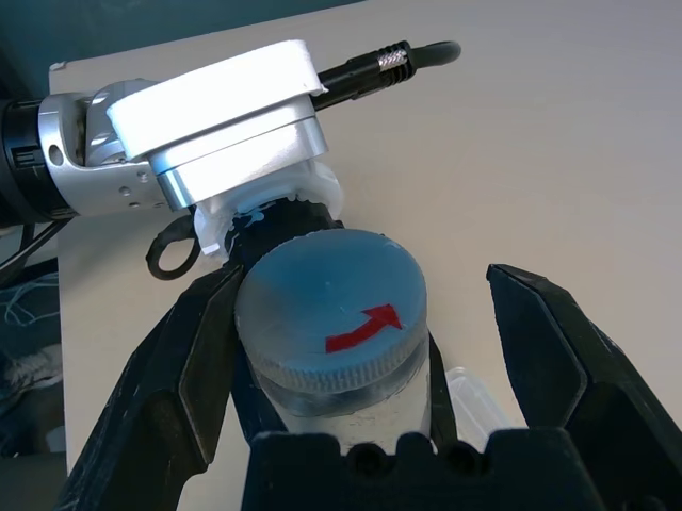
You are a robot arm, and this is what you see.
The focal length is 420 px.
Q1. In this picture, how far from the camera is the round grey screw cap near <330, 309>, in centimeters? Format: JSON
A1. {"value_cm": 10.4}

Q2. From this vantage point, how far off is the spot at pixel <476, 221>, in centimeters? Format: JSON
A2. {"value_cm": 36.3}

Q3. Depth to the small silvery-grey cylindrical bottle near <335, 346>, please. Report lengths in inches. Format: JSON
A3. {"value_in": 3.9}

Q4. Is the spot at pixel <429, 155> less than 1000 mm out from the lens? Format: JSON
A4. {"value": true}

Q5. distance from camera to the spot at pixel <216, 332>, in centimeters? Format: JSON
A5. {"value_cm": 10.1}

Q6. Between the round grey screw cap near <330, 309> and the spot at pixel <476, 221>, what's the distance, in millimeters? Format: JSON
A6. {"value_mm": 290}

